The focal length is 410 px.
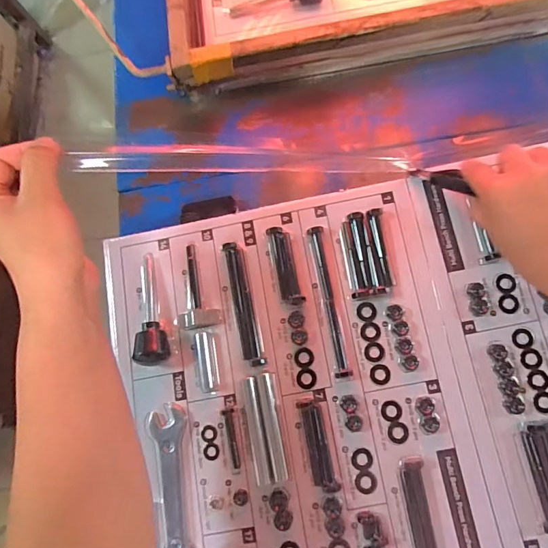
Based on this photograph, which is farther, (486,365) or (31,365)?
(486,365)

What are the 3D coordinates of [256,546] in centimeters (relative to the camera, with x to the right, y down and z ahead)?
(-1.5, 25.4, 38.9)

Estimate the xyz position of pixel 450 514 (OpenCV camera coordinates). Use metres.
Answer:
(0.162, 0.221, 0.373)

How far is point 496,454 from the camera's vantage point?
0.377 m

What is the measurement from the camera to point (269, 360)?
1.373 feet

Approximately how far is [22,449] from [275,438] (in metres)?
0.208

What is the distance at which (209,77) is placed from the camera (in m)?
0.495

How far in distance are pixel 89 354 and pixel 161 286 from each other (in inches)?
6.35

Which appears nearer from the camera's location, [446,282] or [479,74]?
[446,282]

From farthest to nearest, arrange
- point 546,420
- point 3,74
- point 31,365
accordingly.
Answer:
point 3,74 → point 546,420 → point 31,365

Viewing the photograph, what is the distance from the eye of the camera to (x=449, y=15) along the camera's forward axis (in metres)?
0.445

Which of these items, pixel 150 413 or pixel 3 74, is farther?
pixel 3 74

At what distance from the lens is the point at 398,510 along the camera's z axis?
0.379m

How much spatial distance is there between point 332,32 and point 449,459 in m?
0.463

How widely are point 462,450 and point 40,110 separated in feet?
7.291

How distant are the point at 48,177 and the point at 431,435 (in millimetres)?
395

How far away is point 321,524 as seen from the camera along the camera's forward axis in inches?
15.19

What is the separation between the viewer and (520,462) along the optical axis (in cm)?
37.1

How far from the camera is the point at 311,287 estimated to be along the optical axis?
42.9cm

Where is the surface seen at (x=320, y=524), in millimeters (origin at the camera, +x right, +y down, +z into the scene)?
(44, 234, 386)

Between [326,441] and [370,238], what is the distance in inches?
8.10

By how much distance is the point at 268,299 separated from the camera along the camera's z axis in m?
0.434

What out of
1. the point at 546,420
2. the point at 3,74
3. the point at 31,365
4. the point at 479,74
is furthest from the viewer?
the point at 3,74
